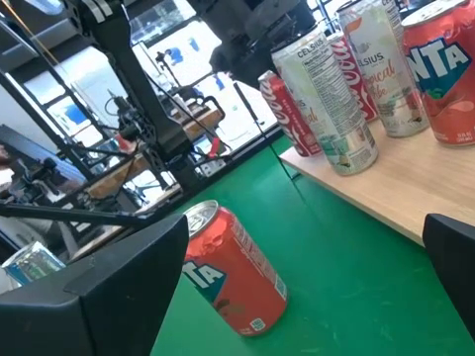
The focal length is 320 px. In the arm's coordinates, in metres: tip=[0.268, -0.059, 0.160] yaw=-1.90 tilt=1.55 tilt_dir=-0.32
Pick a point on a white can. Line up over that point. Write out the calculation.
White can: pixel (303, 57)
Where the gripper would land: below the image
Offset right in the image ≈ 0.033 m
Offset up in the image ≈ 0.217 m
Image right, in the arm's axes = (cos(yaw), sin(yaw)) = (cos(-1.90), sin(-1.90)) = (-0.323, -0.946)
Image up, in the arm's axes = (-sin(yaw), cos(yaw)) = (0.946, -0.323)
Move = offset right × image right + offset up × image up = 0.033 × (-0.323, -0.946) + 0.217 × (0.946, -0.323) = (0.195, -0.101) m
Goal = tip + move = (0.268, -0.059) + (0.195, -0.101) = (0.463, -0.160) m
Length of the move = √(0.195² + (-0.101)²) = 0.220 m
Lined up to begin with (within 0.02 m)? 0.220 ≥ 0.02, so no
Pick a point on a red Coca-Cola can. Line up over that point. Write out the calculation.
Red Coca-Cola can: pixel (279, 99)
Where the gripper would land: below the image
Offset right in the image ≈ -0.012 m
Offset up in the image ≈ 0.303 m
Image right, in the arm's axes = (cos(yaw), sin(yaw)) = (cos(-1.90), sin(-1.90)) = (-0.323, -0.946)
Image up, in the arm's axes = (-sin(yaw), cos(yaw)) = (0.946, -0.323)
Move = offset right × image right + offset up × image up = -0.012 × (-0.323, -0.946) + 0.303 × (0.946, -0.323) = (0.291, -0.087) m
Goal = tip + move = (0.268, -0.059) + (0.291, -0.087) = (0.559, -0.146) m
Length of the move = √(0.291² + (-0.087)²) = 0.304 m
Lined up to begin with (within 0.02 m)? 0.304 ≥ 0.02, so no
